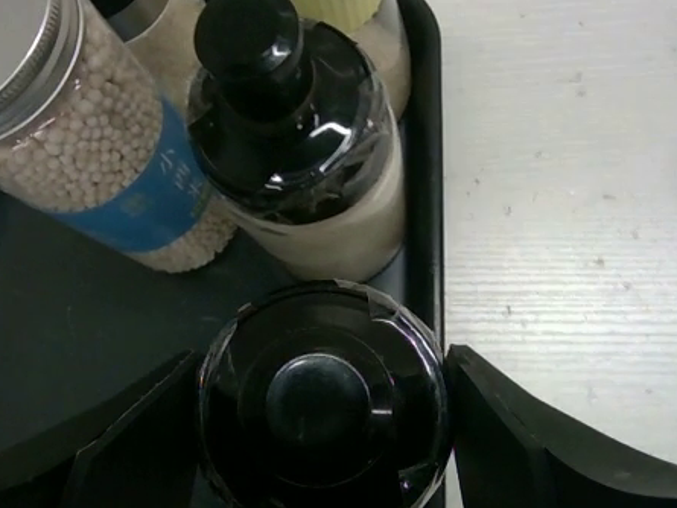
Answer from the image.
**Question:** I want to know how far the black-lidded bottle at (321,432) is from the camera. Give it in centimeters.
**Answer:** 12 centimeters

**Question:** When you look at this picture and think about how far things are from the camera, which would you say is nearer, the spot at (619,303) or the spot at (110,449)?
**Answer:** the spot at (110,449)

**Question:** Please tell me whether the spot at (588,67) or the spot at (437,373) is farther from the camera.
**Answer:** the spot at (588,67)

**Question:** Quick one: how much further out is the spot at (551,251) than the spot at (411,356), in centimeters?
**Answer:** 13 centimeters

